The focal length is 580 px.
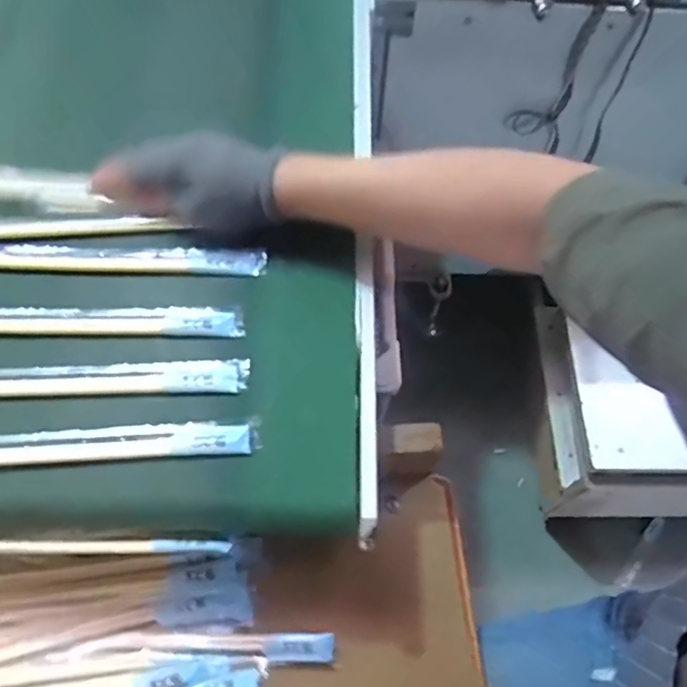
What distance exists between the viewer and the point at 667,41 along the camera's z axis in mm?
699

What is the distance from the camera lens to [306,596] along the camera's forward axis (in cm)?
44.4

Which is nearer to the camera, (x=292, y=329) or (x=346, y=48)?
(x=292, y=329)

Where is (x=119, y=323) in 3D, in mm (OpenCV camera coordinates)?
(-163, -14, 428)

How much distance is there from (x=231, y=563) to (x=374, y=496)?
0.14m

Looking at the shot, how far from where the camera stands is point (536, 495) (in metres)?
0.99

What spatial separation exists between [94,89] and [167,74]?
7.1 centimetres

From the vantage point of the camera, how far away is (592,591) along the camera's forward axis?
92.9cm

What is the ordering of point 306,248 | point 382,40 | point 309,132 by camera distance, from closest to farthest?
point 306,248
point 309,132
point 382,40

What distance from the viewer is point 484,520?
3.386 ft

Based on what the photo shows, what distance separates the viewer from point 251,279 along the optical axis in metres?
0.45

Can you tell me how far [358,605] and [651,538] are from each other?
0.70m

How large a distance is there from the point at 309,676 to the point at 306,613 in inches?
1.72

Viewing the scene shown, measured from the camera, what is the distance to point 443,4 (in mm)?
651

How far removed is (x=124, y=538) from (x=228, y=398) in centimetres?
11.4

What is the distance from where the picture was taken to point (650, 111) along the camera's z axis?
84.1 cm

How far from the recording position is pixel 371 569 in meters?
0.46

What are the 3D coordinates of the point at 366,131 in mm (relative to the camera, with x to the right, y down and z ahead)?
(21, -190, 534)

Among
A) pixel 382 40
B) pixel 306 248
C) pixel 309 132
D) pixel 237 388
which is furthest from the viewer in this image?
pixel 382 40

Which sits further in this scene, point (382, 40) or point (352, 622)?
point (382, 40)

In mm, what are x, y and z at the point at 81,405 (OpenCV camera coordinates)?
(-176, 42, 393)

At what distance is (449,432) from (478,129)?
58.1cm

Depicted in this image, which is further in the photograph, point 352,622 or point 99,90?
point 99,90
